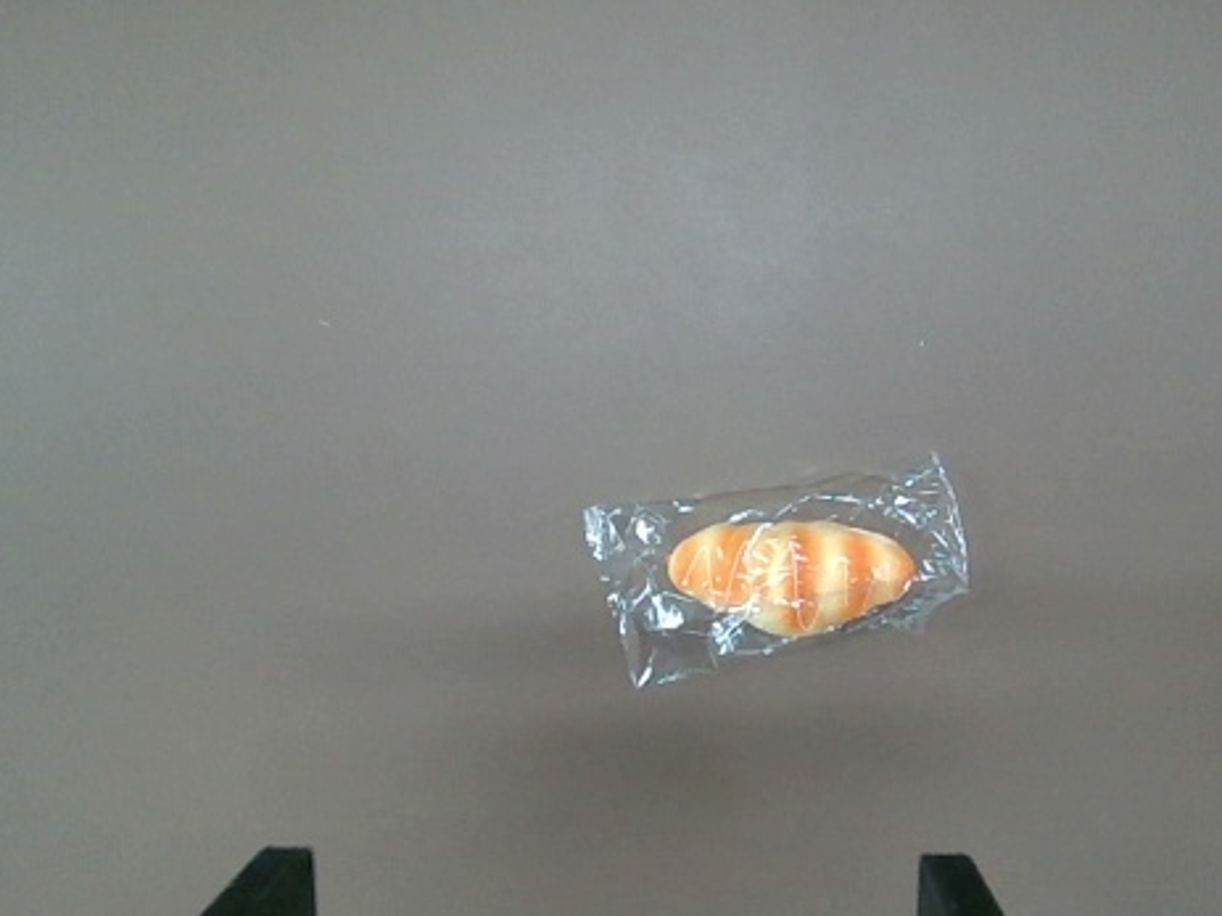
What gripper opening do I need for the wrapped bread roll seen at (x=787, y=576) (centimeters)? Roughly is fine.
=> Around 6 centimeters across.
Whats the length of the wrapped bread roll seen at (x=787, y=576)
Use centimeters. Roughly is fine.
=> It's about 13 centimeters long.
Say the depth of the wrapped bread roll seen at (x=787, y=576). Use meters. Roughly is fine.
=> Close to 0.55 meters.
